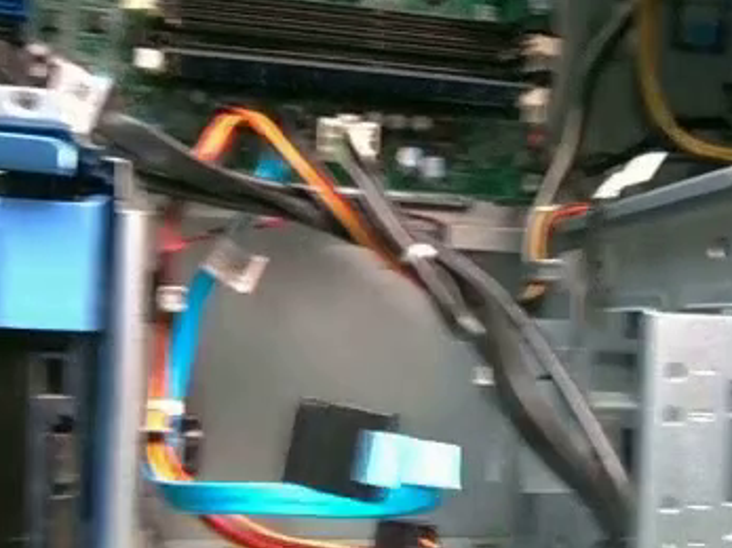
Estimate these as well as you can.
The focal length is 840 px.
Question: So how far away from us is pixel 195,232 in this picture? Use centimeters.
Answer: 28.9

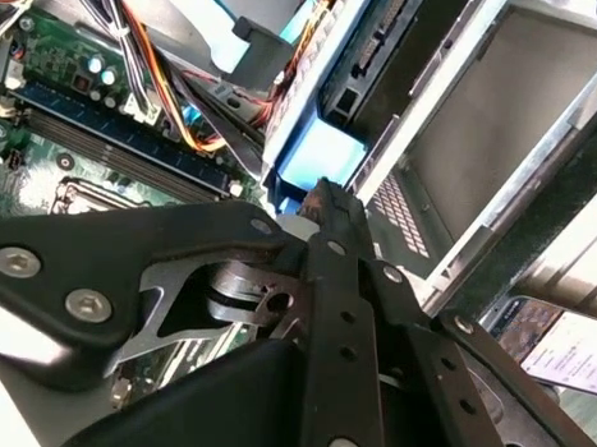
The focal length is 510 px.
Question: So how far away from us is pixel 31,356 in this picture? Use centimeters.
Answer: 6.7

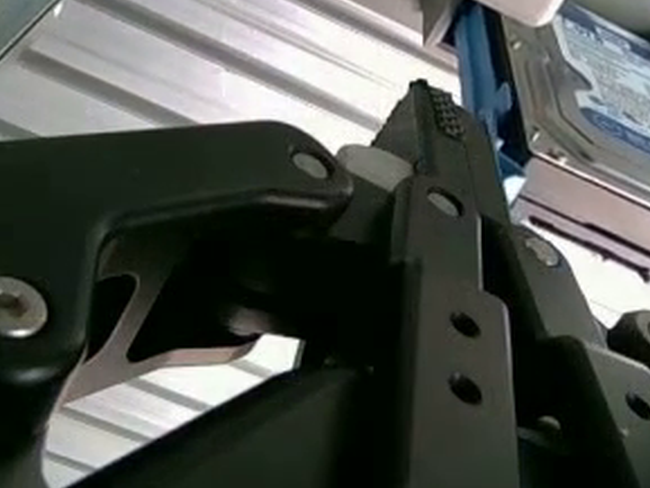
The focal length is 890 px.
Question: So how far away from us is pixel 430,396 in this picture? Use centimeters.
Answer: 8.1

